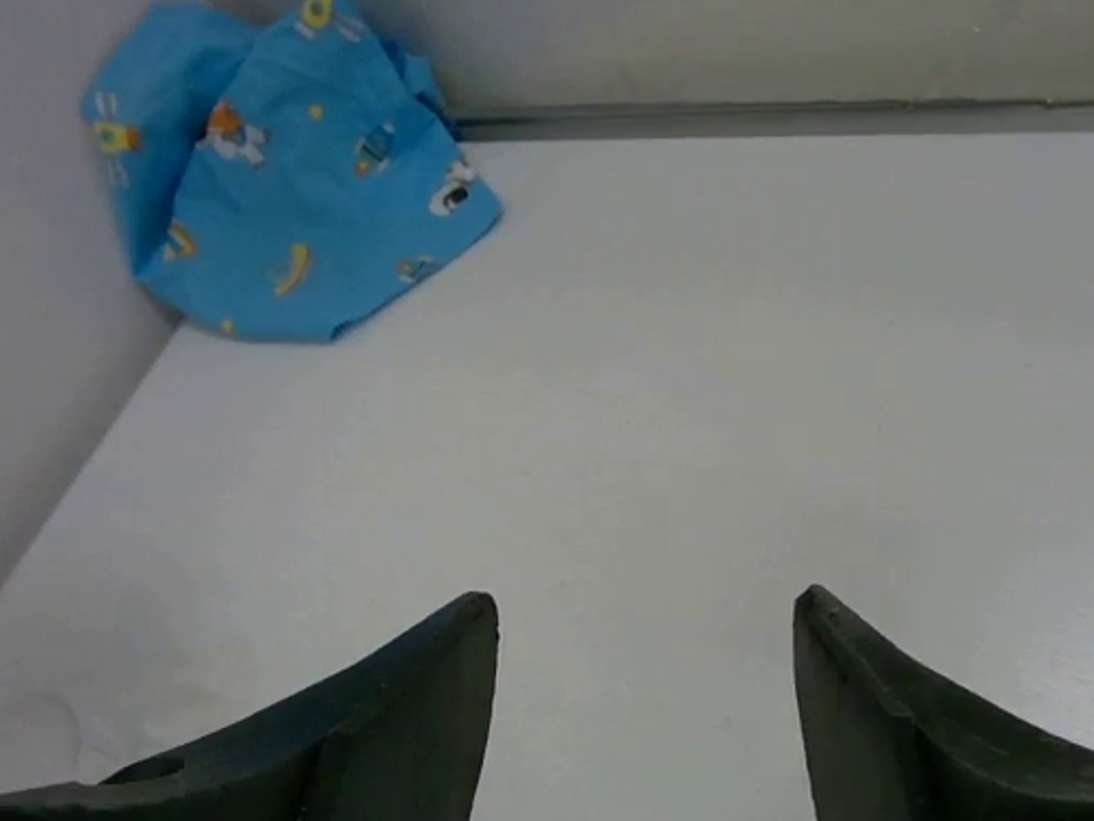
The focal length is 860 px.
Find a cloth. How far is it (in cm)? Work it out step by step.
Location: (291, 178)
Endpoints: (121, 235), (432, 77)
Apparent size = √((432 - 121)² + (235 - 77)²) = 349 px
True size ≈ 28.0 cm
Depth = focal length × true size / apparent size = 860 × 28.0 / 349 = 69.0 cm
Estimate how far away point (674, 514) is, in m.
0.45
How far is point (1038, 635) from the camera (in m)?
0.36
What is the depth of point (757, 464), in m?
0.44
